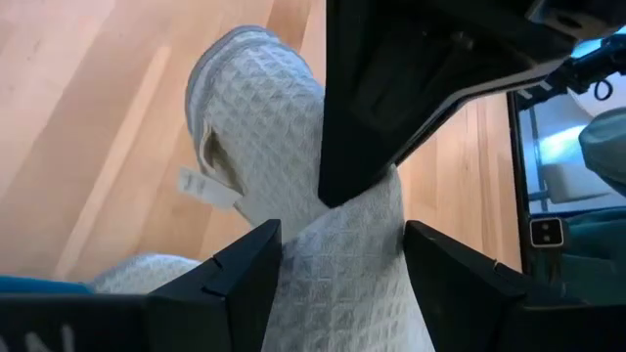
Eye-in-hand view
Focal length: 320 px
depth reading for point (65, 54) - 25.5 centimetres.
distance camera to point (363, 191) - 10.0 centimetres.
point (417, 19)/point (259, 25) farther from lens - Point (259, 25).
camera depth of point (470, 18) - 6.3 centimetres.
